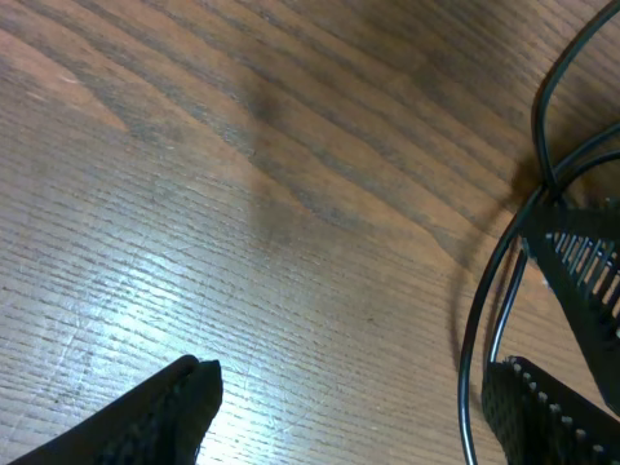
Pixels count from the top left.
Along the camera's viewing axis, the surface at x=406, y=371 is 19.6 centimetres out.
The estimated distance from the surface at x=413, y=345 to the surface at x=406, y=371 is 1.3 centimetres.
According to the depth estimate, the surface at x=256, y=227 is 17.8 centimetres from the camera.
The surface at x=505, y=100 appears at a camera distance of 18.0 centimetres.
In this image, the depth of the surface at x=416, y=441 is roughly 20.3 centimetres.
